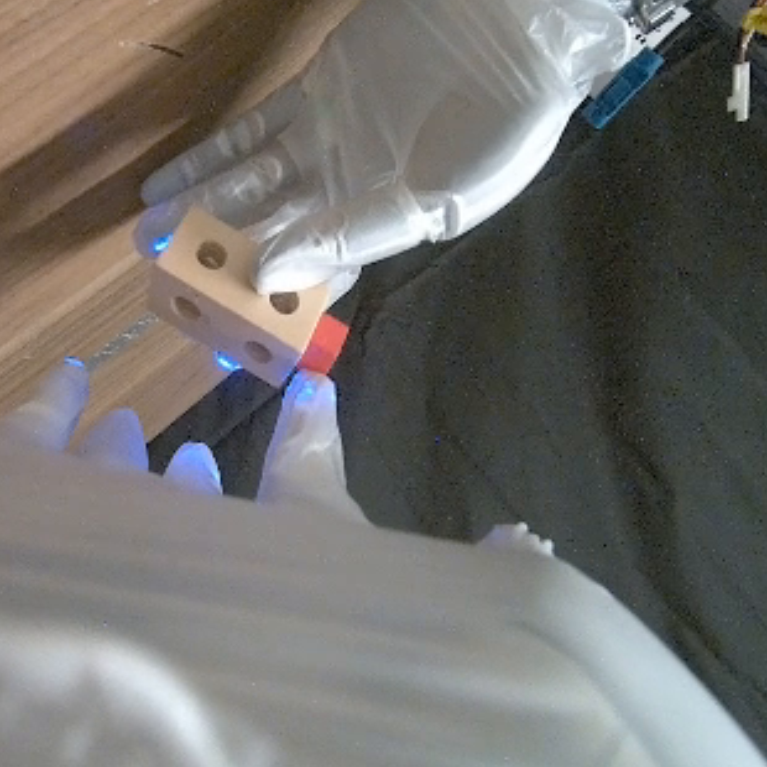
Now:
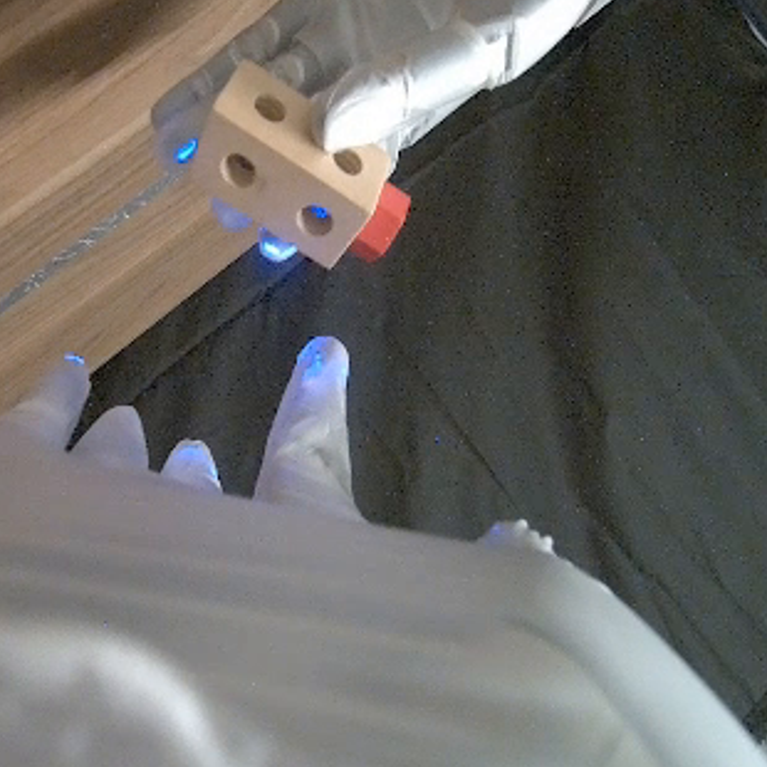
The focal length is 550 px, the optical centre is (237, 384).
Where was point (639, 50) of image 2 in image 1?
[666, 121]
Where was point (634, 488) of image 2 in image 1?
[713, 575]
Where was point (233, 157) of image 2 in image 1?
moved
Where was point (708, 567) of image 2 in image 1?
out of view
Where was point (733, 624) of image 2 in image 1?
out of view
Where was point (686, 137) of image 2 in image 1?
[724, 203]
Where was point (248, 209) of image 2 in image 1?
moved
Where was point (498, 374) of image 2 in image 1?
[552, 452]
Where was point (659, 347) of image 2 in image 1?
[722, 419]
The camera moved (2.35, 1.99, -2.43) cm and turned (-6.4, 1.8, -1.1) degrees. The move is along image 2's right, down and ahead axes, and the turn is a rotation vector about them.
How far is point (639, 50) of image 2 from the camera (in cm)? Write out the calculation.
Match in image 1: (666, 121)
Lens distortion: small, but non-square pixels can throw off triangulation
Depth by eye ~ 85.2 cm
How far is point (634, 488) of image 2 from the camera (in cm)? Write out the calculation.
Match in image 1: (713, 575)
Lens distortion: small, but non-square pixels can throw off triangulation
Depth by eye ~ 70.9 cm
